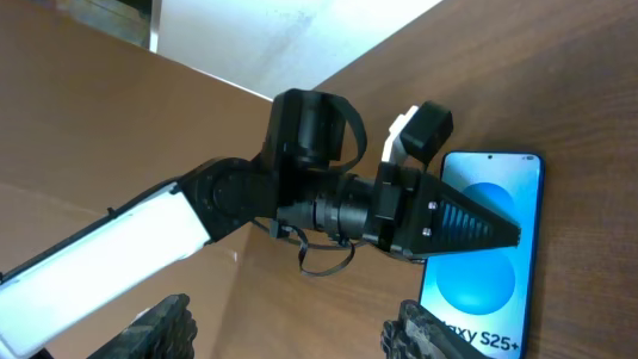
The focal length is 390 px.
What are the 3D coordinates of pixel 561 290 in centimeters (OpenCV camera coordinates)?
(16.2, 7.4, 27.0)

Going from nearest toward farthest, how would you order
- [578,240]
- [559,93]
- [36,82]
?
1. [578,240]
2. [559,93]
3. [36,82]

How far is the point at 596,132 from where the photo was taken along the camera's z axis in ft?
0.933

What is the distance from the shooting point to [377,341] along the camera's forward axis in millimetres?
416

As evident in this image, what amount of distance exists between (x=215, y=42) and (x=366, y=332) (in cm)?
64.8

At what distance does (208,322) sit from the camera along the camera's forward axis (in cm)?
93.4

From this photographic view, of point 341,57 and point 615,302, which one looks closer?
point 615,302

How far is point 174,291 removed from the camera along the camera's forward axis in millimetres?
909

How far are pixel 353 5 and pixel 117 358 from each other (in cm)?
60.0

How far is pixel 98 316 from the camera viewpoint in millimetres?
834

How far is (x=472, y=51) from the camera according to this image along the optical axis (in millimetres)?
435

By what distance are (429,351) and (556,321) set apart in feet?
0.804

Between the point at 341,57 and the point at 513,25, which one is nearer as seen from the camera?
the point at 513,25

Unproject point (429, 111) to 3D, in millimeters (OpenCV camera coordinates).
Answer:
(94, -58, 336)

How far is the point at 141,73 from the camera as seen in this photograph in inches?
35.51

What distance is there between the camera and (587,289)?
0.256 meters

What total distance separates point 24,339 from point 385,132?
0.453 meters

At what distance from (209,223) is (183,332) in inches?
9.26

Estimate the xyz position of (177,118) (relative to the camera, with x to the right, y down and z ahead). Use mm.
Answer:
(-349, -149, 927)

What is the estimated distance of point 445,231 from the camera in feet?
0.974

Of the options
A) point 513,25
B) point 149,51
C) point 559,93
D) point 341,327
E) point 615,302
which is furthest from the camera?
point 149,51

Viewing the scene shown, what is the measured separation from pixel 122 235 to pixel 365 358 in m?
0.283

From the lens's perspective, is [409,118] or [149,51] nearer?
[409,118]
